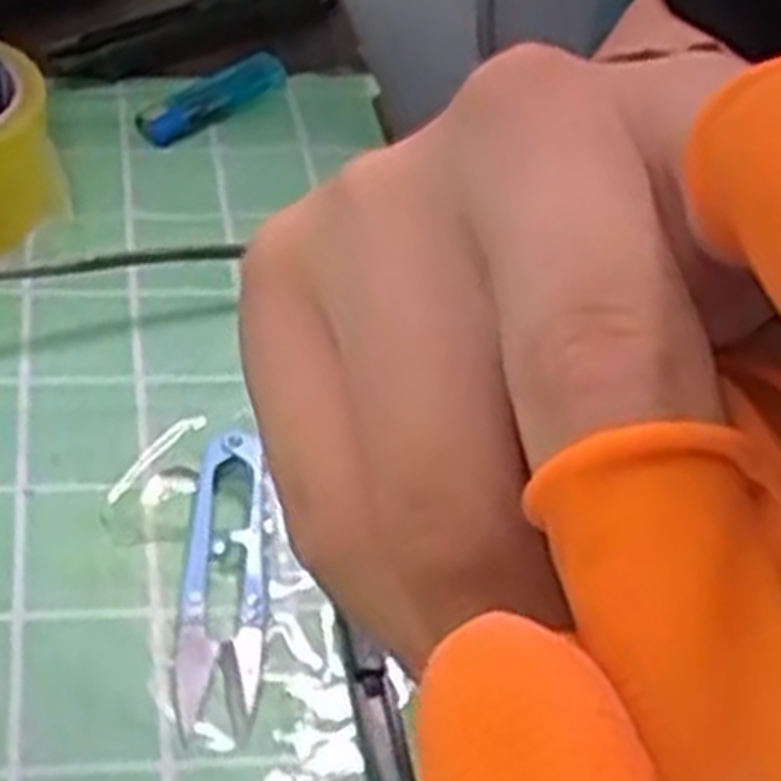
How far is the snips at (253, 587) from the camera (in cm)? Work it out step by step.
Opposite edges: (217, 437), (188, 737)
Real span ≈ 8.6 cm
Apparent span = √((217 − 188)² + (737 − 437)²) = 301 px
Focal length ≈ 1360 px
Distance from the camera = focal length × real span / apparent span = 1360 × 8.6 / 301 = 38.9 cm
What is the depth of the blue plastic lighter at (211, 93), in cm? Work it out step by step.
Opposite edges: (141, 133), (282, 64)
Real span ≈ 7.0 cm
Apparent span = √((282 − 141)² + (133 − 64)²) = 157 px
Distance from the camera = focal length × real span / apparent span = 1360 × 7.0 / 157 = 60.6 cm
